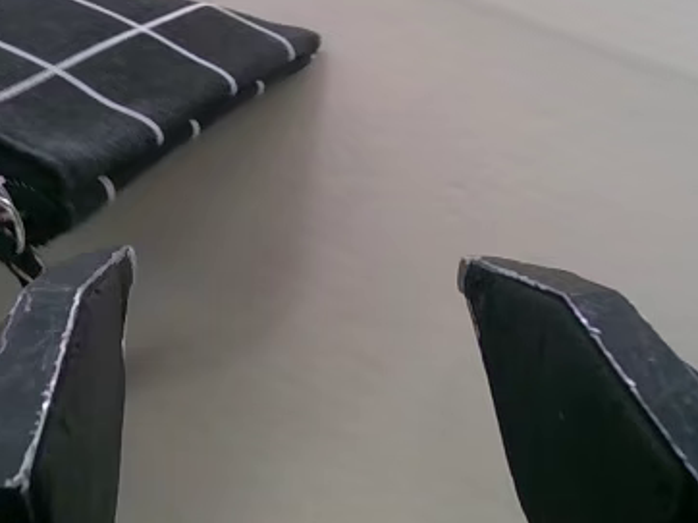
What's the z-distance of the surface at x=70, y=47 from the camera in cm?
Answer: 17.6
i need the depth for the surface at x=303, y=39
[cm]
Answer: 22.0
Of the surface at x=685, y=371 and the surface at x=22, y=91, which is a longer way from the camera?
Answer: surface at x=22, y=91
